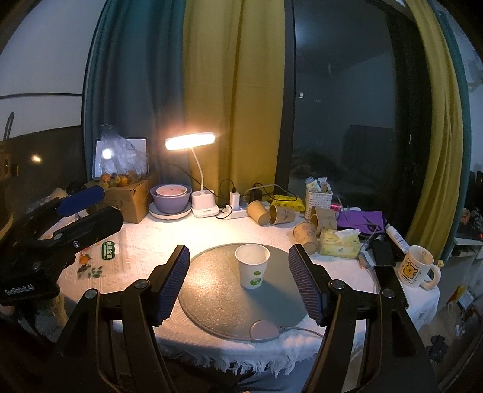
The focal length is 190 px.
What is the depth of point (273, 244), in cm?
55.2
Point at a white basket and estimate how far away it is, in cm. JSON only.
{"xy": [319, 199], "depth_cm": 66.7}
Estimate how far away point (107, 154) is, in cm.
57.2
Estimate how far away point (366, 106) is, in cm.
73.7
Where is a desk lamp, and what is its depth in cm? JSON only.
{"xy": [205, 206], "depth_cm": 73.4}
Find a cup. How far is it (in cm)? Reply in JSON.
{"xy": [252, 257], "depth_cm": 40.2}
